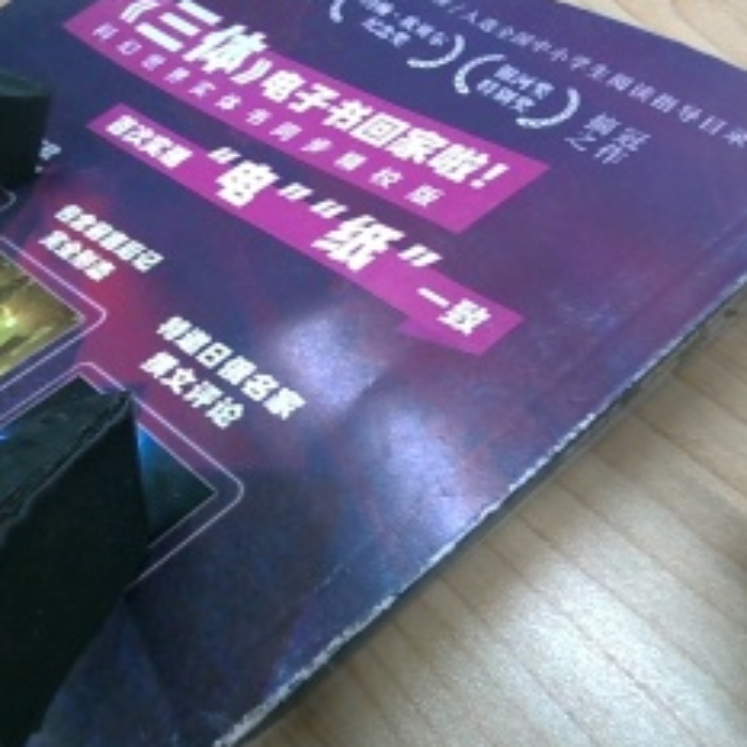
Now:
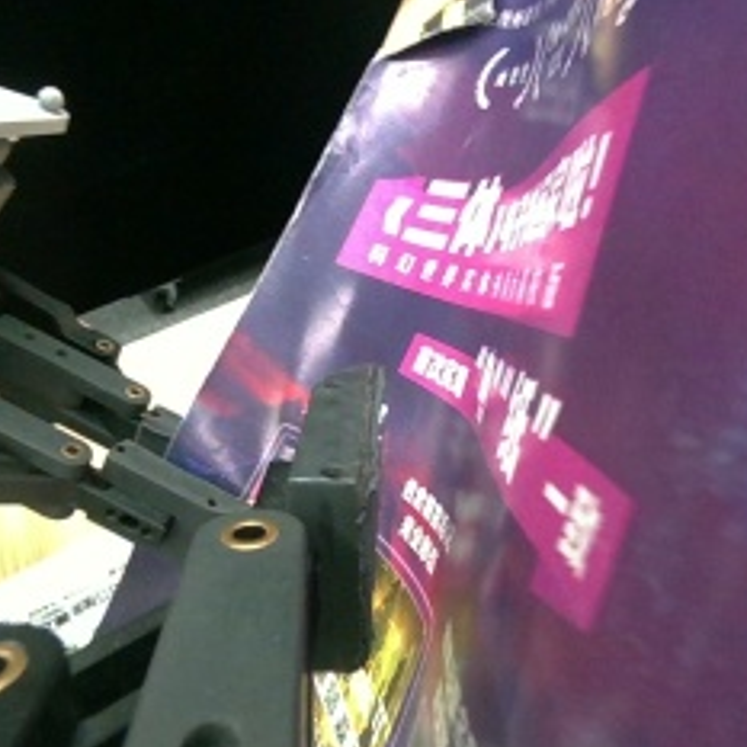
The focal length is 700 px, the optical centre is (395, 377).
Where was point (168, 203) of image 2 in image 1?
out of view
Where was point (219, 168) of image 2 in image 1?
out of view
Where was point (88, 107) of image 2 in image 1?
out of view
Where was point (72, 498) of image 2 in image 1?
moved
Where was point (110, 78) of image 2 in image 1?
out of view
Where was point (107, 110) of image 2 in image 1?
out of view
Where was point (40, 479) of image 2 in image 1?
out of view
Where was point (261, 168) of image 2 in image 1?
out of view
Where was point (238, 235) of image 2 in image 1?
out of view
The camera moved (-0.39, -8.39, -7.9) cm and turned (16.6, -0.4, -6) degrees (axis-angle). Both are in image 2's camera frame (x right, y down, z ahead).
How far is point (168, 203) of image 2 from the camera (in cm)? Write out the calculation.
Same point in image 1: out of view, so can't triangulate
Depth ≈ 132.9 cm
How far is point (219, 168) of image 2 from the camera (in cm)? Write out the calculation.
Same point in image 1: out of view, so can't triangulate
Depth ≈ 134.9 cm
